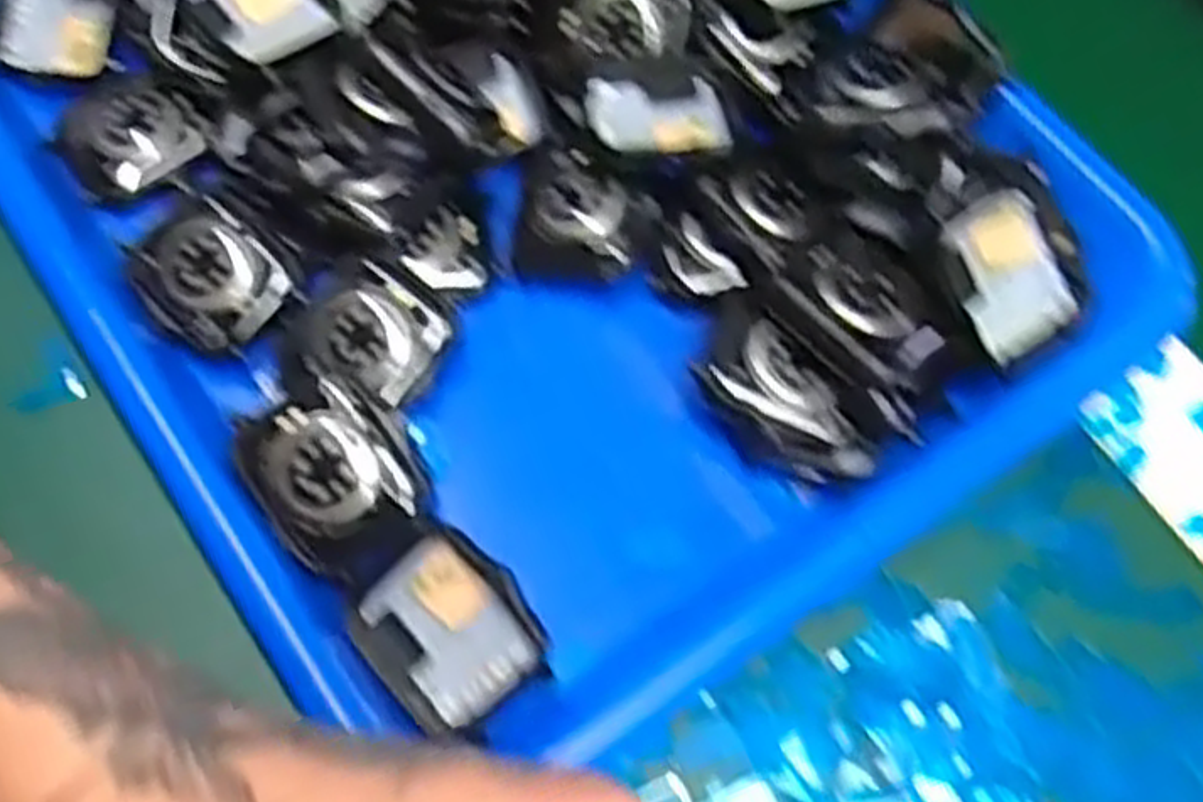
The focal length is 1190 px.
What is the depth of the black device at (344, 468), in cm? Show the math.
Opposite edges: (281, 392), (385, 546)
Physical span ≈ 4.4 cm
Span in pixels = √((385 - 281)² + (546 - 392)²) = 186 px
Depth = focal length × physical span / span in pixels = 1190 × 4.4 / 186 = 28.2 cm
